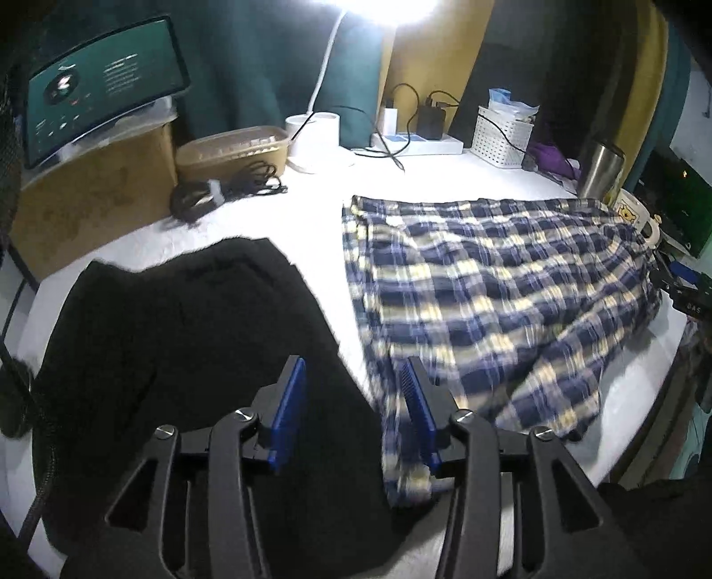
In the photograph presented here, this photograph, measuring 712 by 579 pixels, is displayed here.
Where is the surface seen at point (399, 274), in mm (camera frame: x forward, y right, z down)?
(225, 38, -16)

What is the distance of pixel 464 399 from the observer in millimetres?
150

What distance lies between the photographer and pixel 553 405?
0.438ft

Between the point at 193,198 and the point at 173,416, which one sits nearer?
the point at 173,416

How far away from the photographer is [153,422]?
0.394ft

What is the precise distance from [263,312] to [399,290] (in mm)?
105

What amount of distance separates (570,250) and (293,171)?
0.39 metres

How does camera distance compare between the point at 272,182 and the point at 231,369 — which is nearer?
the point at 231,369

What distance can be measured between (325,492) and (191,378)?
104 mm

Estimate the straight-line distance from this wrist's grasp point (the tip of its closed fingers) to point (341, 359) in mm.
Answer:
43

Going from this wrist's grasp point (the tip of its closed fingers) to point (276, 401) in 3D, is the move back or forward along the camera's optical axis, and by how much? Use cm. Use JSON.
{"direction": "back", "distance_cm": 4.5}

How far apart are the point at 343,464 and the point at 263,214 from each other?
0.25m

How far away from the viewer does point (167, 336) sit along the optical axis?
0.16 metres

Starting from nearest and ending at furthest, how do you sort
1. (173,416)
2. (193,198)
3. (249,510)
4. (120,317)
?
1. (249,510)
2. (173,416)
3. (120,317)
4. (193,198)

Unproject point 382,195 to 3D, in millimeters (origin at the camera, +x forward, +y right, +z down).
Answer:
(324, 37, -121)

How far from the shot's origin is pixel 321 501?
0.11 metres

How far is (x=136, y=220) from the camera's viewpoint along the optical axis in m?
0.24

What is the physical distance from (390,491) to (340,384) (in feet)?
0.23

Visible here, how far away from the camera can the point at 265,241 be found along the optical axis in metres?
0.24

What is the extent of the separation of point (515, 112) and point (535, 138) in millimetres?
179

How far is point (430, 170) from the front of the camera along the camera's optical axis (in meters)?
0.39

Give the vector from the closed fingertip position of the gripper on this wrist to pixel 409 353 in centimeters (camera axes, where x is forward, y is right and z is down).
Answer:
(4.3, 3.7, 0.5)

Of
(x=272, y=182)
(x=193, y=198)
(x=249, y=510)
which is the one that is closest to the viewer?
(x=249, y=510)

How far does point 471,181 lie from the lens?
1.254 ft

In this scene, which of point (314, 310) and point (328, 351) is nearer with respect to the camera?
point (328, 351)

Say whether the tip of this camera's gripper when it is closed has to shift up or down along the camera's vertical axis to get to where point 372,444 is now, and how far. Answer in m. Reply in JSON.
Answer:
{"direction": "down", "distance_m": 0.050}

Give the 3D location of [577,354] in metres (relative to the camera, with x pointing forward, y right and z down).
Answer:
(0.154, 0.173, 0.047)
